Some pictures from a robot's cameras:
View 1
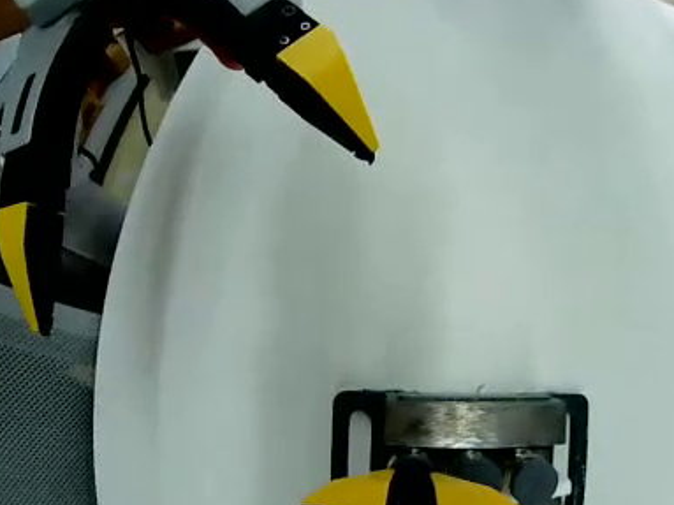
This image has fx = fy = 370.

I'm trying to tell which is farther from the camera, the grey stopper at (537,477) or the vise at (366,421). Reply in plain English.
The vise lies farther out.

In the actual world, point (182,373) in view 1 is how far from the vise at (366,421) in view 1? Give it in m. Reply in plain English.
My estimate is 0.119 m.

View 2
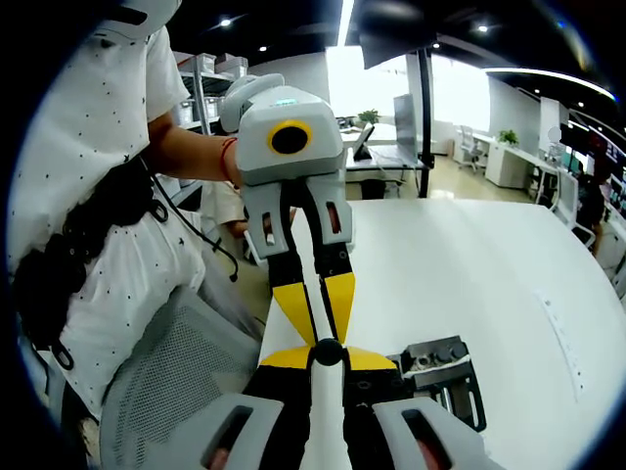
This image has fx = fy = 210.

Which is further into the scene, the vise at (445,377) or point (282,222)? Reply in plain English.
The vise at (445,377) sits farther back.

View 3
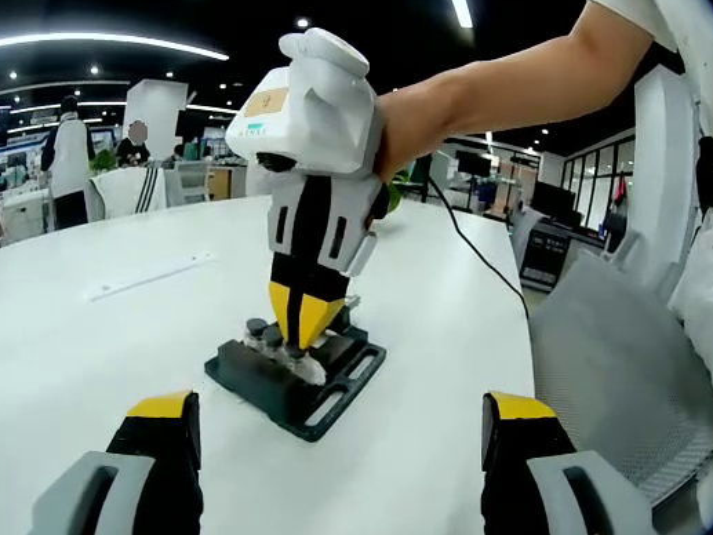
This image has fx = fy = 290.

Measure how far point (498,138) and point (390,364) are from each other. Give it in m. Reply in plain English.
7.127 m or so.

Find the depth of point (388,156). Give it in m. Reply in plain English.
Roughly 0.179 m from the viewpoint.

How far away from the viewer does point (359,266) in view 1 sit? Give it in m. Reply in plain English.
The depth is 0.216 m.

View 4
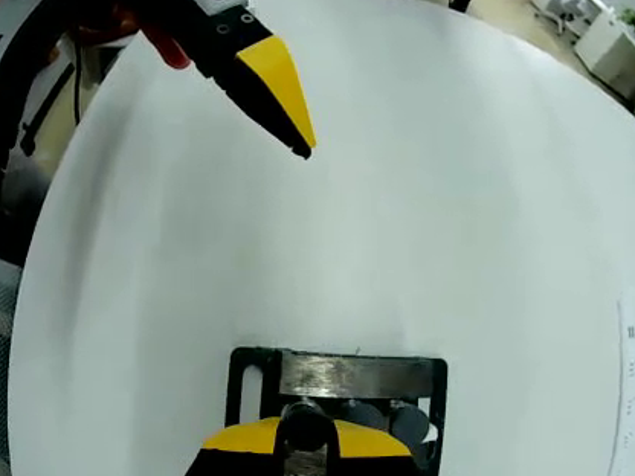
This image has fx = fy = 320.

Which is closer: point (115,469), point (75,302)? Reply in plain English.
That would be point (115,469).

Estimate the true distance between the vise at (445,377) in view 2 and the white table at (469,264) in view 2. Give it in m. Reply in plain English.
Straight line: 0.293 m.

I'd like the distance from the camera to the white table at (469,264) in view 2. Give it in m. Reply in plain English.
Approximately 0.379 m.

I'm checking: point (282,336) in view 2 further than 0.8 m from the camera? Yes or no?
No.

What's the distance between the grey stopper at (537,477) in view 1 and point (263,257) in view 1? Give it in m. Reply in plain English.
The distance is about 0.189 m.

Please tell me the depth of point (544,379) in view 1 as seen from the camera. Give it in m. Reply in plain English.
The camera is 0.172 m from point (544,379) in view 1.

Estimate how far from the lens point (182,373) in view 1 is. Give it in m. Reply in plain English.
Depth: 0.213 m.

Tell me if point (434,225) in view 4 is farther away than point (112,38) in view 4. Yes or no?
No.

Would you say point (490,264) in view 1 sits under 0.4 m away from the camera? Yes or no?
Yes.

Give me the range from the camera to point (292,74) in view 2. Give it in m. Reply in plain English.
Somewhere near 3.052 m.

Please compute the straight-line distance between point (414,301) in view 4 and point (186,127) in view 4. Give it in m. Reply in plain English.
About 0.222 m apart.

